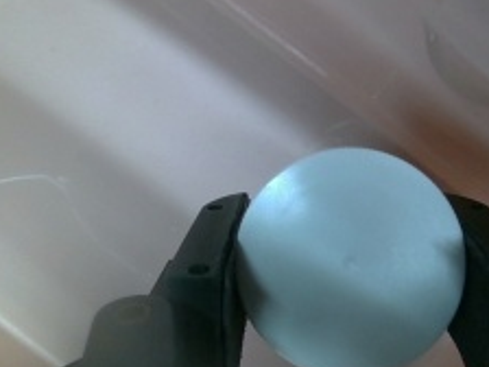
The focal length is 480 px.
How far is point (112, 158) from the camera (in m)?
0.17
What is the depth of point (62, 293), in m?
0.17
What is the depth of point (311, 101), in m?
0.16
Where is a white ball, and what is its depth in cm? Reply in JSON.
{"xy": [350, 254], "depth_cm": 8.4}
